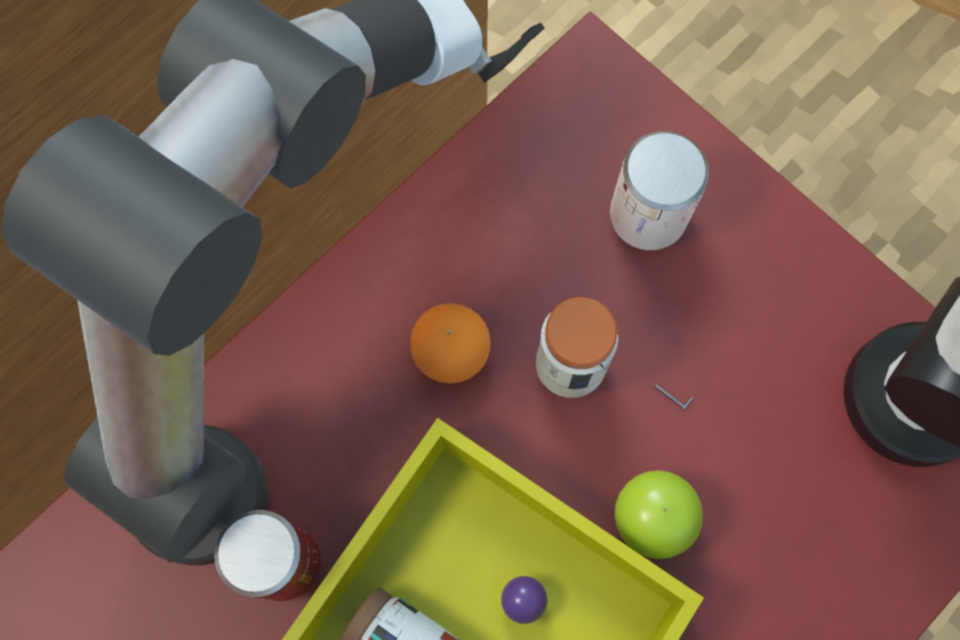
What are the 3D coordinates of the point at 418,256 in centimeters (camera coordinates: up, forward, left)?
(6.0, 104.7, 5.8)

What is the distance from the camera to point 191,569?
96.9 centimetres

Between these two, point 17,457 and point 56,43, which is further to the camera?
point 17,457

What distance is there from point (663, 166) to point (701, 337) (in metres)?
0.171

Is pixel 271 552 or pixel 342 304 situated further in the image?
pixel 342 304

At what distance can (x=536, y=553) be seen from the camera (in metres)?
0.969

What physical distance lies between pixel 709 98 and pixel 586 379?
1038 mm

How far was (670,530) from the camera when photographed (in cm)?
91.2

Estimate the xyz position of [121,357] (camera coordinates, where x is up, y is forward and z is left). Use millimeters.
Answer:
(-22, 641, 207)

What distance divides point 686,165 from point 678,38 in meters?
0.991

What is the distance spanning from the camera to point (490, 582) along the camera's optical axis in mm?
962

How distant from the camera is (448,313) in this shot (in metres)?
0.968

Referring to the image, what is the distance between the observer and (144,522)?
80.8 centimetres

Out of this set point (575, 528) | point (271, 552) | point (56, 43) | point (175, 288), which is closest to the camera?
point (175, 288)

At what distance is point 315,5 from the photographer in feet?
3.375

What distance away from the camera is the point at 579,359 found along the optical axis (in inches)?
35.26

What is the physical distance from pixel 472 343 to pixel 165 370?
1.154 feet
